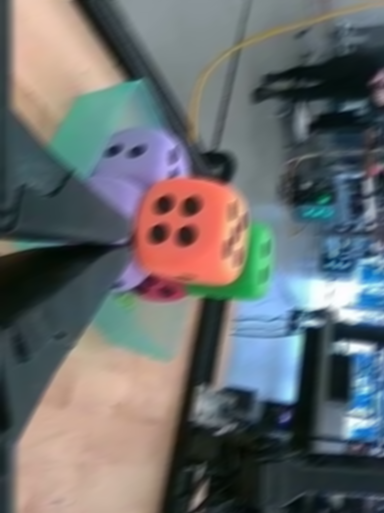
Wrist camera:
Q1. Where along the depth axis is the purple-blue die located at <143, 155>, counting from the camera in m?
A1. 0.45 meters

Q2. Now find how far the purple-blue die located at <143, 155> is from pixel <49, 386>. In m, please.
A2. 0.23 meters

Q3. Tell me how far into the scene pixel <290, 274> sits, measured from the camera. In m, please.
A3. 4.80 meters

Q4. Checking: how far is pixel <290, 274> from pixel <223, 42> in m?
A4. 2.53 meters

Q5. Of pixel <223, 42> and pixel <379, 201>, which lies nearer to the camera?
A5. Pixel <223, 42>

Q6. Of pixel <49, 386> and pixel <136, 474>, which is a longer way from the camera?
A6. Pixel <136, 474>

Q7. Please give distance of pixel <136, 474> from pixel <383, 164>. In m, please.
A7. 4.54 meters

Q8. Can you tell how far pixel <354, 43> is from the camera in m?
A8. 4.95 meters

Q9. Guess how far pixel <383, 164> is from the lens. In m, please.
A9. 4.57 meters

